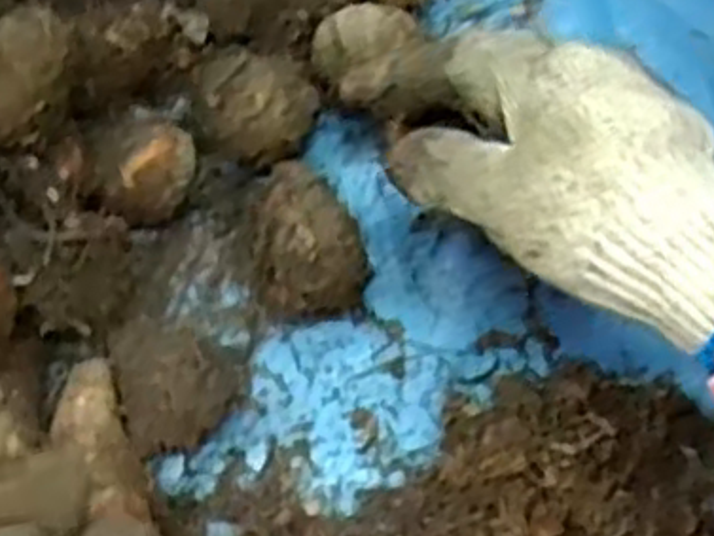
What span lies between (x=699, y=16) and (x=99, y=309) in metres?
0.30

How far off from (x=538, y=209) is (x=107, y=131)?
188 millimetres

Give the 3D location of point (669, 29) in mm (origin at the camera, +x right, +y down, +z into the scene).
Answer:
(142, -108, 531)

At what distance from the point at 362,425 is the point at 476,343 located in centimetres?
5.8

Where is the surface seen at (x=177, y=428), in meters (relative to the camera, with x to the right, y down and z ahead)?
(-0.069, 0.061, 0.440)

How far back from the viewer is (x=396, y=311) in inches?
19.26

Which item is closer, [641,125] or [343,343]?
[641,125]

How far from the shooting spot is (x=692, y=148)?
36.8 cm

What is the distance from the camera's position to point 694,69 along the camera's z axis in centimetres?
52.6

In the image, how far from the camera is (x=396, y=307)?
490mm

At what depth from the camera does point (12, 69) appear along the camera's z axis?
402mm

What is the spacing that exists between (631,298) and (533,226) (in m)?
0.04

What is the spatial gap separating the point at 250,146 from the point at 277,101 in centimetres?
2.2

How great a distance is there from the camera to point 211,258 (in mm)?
492

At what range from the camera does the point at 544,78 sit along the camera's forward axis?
0.37m

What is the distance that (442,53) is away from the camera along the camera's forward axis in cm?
40.2

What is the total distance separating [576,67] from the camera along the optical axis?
1.217ft

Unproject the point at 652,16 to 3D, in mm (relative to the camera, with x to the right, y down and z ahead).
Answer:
(134, -115, 532)

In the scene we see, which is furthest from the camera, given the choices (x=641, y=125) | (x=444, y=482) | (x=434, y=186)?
(x=444, y=482)

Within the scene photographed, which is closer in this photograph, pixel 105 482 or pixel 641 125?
pixel 641 125

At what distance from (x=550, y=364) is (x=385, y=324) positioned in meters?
0.07

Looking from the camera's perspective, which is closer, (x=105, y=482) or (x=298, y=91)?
(x=105, y=482)

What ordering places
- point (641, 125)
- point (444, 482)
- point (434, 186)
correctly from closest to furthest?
1. point (641, 125)
2. point (434, 186)
3. point (444, 482)
